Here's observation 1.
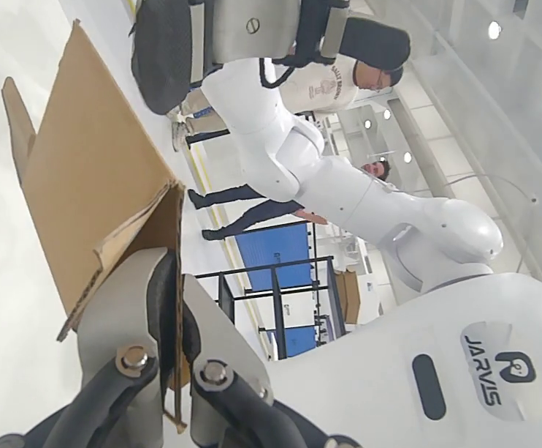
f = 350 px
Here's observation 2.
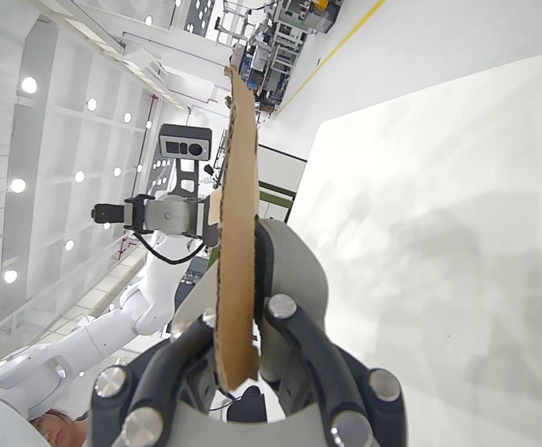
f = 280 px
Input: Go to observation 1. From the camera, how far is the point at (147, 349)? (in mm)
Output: roughly 80 millimeters
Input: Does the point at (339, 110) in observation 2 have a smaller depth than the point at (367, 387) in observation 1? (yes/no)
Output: no
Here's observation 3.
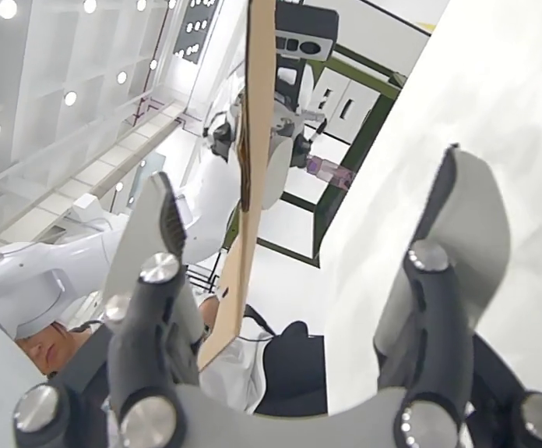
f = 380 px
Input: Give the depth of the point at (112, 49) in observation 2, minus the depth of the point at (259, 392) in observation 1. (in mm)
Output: 4306 millimeters
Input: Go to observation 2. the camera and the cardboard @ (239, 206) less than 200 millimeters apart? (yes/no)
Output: yes
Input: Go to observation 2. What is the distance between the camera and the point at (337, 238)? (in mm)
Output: roughly 435 millimeters
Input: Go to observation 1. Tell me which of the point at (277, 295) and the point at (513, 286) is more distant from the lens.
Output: the point at (277, 295)
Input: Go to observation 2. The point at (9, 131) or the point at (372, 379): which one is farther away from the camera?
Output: the point at (9, 131)
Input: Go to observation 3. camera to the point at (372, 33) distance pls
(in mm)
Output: roughly 1379 millimeters
